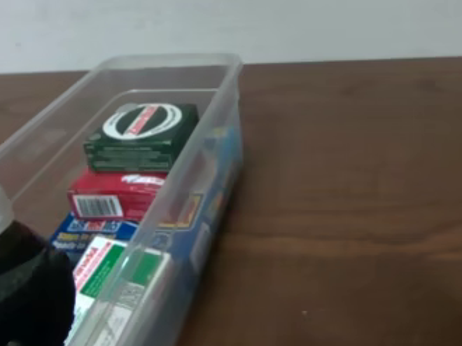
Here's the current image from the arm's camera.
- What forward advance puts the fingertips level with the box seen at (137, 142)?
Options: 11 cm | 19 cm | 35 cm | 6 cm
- 19 cm
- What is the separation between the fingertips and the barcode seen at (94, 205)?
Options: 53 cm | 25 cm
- 25 cm
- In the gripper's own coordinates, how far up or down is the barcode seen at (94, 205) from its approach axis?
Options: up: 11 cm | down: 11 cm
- down: 11 cm
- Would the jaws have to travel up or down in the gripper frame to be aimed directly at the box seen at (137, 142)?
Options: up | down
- down
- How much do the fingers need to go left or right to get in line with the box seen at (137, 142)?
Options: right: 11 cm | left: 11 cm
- left: 11 cm
